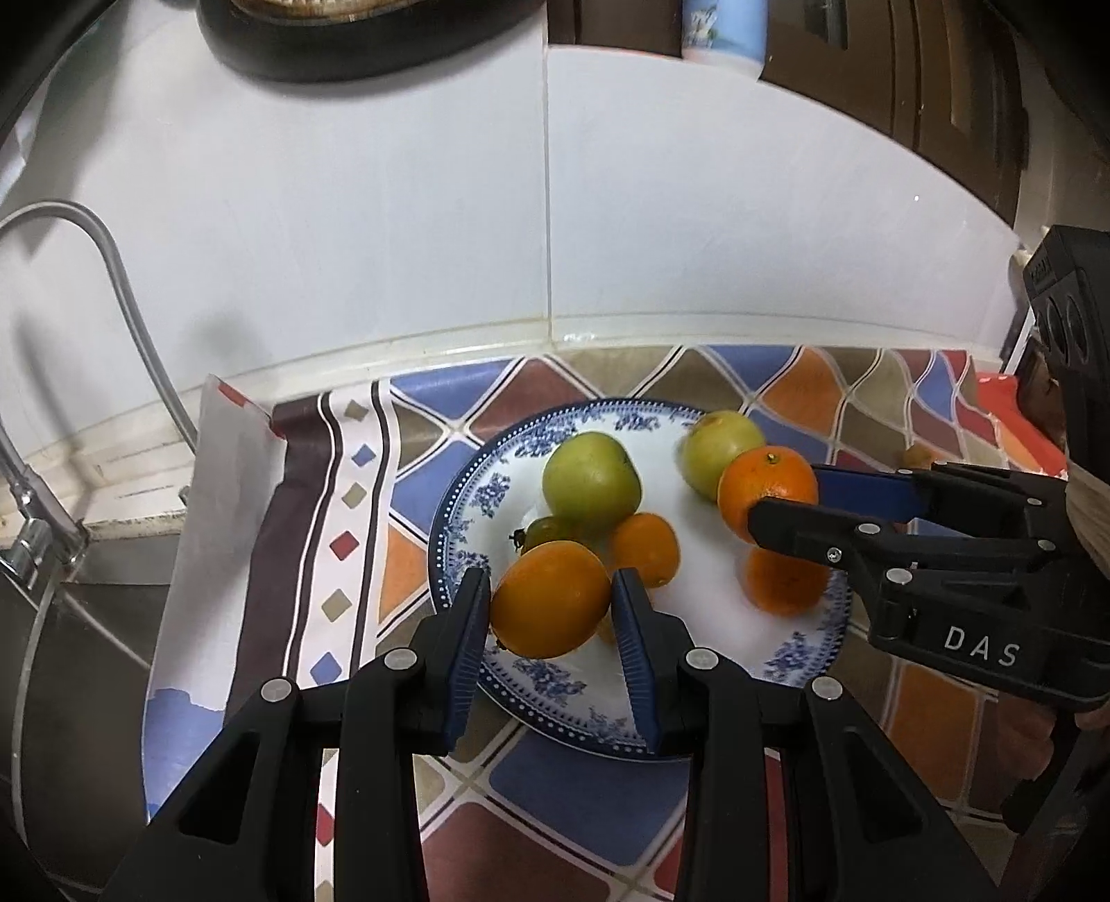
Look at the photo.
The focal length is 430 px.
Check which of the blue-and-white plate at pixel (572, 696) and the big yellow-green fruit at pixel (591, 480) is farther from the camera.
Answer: It's the big yellow-green fruit.
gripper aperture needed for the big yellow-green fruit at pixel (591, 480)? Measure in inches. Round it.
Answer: Maybe 2 inches.
